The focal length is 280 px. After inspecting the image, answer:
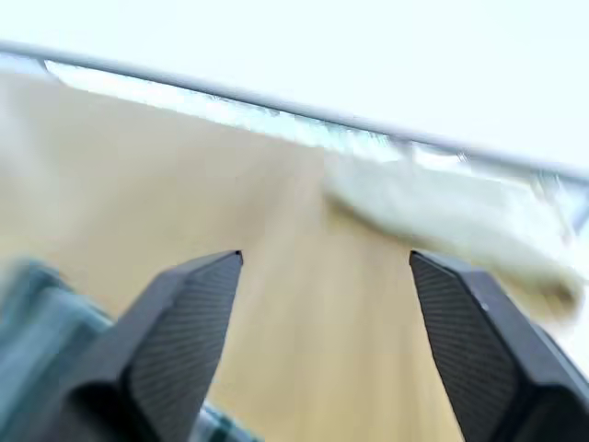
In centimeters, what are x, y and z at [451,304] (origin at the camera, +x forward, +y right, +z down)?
(7.3, 4.0, 1.7)

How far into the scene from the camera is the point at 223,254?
9.4cm

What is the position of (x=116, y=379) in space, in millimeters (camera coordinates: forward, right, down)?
(47, -30, 23)

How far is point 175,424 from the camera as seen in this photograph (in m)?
0.06

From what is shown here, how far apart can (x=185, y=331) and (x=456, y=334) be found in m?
0.07

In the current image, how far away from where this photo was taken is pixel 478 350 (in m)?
0.06

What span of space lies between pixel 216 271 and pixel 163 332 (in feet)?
0.09

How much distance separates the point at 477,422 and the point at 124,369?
0.07 metres

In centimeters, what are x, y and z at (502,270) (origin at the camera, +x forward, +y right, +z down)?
(33.3, 24.1, 3.7)

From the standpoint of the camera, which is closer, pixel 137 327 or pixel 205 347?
pixel 137 327

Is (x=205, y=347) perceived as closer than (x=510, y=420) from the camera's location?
No

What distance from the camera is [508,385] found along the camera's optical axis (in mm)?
53

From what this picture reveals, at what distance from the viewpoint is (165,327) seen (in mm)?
59

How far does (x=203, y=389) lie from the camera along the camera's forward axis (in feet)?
0.25

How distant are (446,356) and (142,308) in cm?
7.8

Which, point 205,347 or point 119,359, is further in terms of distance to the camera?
point 205,347

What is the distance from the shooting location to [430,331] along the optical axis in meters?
0.09

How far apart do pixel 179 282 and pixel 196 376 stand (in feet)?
0.08

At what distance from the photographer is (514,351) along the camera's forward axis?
0.173 feet

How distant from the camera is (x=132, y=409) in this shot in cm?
5.0
